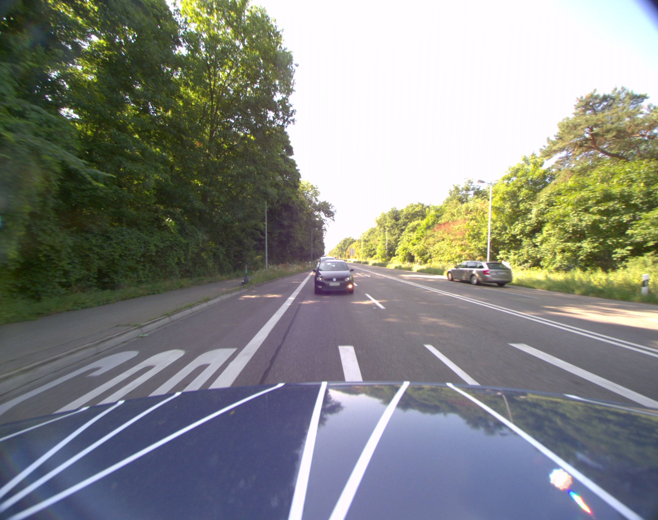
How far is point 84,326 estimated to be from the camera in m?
5.78

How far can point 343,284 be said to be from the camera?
10191 millimetres

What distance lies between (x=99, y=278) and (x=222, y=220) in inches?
260

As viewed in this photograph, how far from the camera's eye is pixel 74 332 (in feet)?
17.3

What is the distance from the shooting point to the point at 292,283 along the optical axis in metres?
15.6

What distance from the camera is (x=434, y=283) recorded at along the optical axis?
1599cm

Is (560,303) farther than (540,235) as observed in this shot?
No

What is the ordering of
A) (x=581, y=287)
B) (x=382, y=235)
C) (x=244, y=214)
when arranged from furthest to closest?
(x=382, y=235)
(x=244, y=214)
(x=581, y=287)

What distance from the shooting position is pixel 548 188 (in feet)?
70.1

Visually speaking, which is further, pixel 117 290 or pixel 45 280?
pixel 117 290

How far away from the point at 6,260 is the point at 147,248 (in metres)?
4.82

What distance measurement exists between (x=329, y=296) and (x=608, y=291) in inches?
452

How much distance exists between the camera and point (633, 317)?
23.3ft

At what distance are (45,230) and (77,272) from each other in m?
1.87

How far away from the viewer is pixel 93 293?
28.7 feet

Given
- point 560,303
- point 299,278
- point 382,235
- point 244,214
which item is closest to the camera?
point 560,303

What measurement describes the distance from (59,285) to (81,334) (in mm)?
4295

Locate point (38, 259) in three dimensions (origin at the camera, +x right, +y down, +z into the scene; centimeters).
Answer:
(-844, -2, 690)

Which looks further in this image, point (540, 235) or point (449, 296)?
point (540, 235)

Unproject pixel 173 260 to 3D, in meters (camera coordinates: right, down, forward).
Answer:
(-8.26, 0.00, 12.75)

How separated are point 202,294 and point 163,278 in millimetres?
3177

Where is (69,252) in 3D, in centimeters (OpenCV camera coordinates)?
(-873, -26, 800)

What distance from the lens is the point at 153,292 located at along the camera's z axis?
1012 cm
